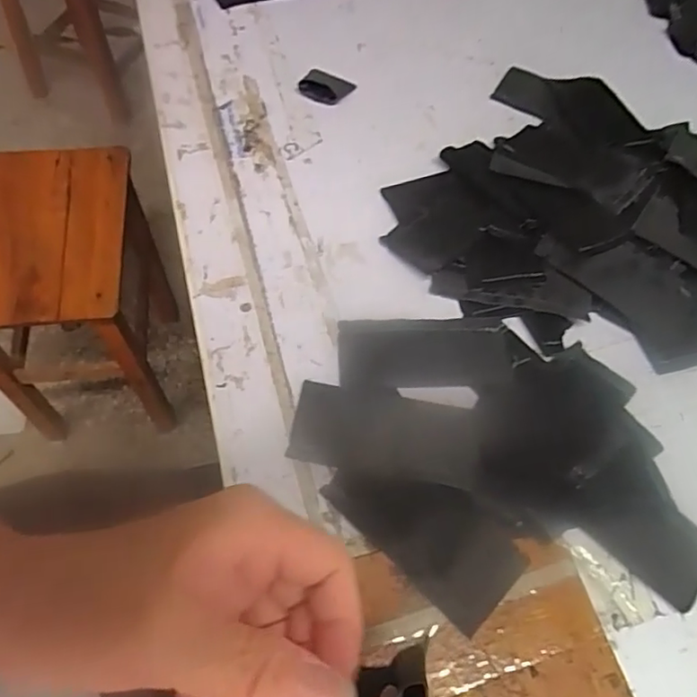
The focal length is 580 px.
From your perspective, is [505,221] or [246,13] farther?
[246,13]

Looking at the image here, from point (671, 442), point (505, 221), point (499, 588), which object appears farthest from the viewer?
point (505, 221)

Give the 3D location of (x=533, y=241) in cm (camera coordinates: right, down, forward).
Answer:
(14.0, -8.1, 43.4)

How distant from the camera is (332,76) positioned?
53.3 cm

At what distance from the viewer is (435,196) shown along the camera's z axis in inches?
18.47

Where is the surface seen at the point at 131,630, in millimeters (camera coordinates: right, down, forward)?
(-54, 70, 142)

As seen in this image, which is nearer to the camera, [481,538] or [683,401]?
[481,538]

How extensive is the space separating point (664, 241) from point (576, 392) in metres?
0.152

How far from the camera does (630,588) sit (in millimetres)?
331

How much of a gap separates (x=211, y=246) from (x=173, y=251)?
103.8cm

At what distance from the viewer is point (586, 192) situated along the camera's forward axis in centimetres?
45.4

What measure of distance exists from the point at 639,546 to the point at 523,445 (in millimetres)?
86

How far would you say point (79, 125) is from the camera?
5.521 ft

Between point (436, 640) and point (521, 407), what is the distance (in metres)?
0.152

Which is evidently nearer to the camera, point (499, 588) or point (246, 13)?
point (499, 588)

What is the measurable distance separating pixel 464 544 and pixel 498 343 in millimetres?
145

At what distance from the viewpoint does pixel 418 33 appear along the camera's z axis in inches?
23.12

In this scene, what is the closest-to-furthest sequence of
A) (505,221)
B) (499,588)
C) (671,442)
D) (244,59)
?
(499,588) → (671,442) → (505,221) → (244,59)

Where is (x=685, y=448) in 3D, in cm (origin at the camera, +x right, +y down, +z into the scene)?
(22.0, 6.5, 37.5)

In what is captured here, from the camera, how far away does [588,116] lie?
20.32 inches

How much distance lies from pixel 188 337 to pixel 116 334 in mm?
393

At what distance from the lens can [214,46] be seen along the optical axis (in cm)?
55.7

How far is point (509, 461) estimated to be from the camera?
0.354m
